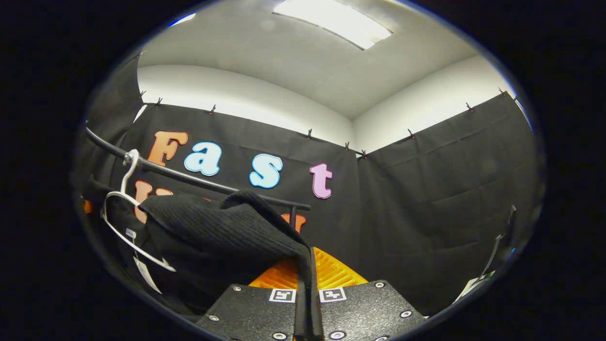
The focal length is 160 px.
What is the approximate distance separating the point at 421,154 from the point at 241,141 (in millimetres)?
1348

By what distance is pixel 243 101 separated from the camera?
4.849 ft

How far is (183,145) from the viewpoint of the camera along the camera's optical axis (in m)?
0.837

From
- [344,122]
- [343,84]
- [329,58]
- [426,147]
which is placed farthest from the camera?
[344,122]

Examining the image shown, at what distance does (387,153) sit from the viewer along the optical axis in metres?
1.172

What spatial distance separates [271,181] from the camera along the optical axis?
100.9 centimetres

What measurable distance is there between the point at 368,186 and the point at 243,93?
1.740m

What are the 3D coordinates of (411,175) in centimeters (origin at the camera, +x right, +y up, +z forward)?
(77.4, -3.2, 90.7)

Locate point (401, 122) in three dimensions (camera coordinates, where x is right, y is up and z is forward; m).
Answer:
(1.084, 0.601, 1.376)

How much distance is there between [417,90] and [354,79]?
85.4cm

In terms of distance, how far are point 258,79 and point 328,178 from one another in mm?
1871

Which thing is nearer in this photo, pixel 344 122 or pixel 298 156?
pixel 298 156

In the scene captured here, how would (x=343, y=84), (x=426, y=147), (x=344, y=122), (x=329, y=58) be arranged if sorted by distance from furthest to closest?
(x=344, y=122) > (x=343, y=84) > (x=329, y=58) > (x=426, y=147)

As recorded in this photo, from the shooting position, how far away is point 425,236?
62.5 cm

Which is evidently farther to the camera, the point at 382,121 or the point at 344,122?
the point at 344,122

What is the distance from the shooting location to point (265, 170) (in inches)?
40.68

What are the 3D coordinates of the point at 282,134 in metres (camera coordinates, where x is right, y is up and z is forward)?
(-0.171, 0.350, 1.267)

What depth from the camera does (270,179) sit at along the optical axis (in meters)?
1.014

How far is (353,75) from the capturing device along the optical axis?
5.163ft

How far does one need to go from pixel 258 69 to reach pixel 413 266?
2.810 meters

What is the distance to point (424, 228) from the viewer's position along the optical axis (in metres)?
0.660

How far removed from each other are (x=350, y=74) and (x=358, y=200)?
5.704ft
